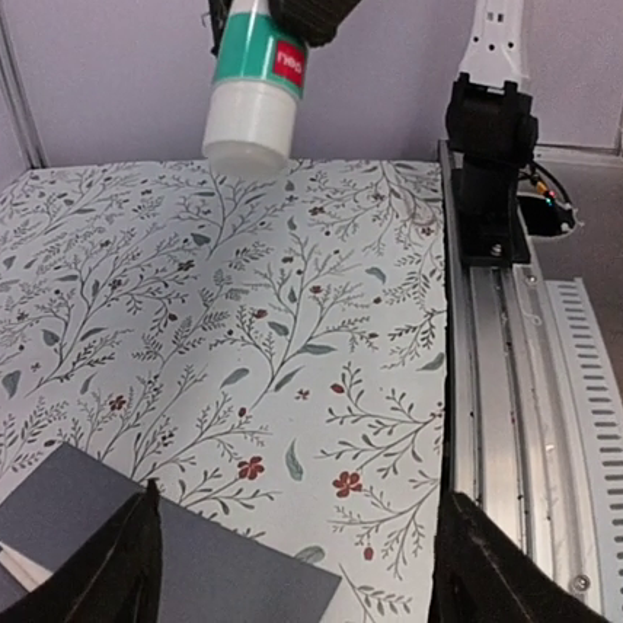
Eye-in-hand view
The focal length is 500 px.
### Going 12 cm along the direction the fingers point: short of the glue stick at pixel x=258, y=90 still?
no

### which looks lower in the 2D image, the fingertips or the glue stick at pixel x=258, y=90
In the 2D image, the fingertips appear lower than the glue stick at pixel x=258, y=90.

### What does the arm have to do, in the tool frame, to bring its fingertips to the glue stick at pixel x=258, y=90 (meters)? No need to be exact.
Shift 0.01 m to the left, 0.08 m up and 0.05 m forward.

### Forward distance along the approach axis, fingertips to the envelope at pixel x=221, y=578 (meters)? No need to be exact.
0.08 m.

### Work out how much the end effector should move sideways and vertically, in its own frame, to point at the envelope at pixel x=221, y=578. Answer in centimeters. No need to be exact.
Aligning the claw with the envelope at pixel x=221, y=578 in the gripper's frame takes 4 cm to the left and 17 cm down.

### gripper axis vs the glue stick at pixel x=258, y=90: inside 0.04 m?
no

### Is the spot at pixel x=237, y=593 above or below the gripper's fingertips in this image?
The spot at pixel x=237, y=593 appears below the gripper's fingertips in the image.

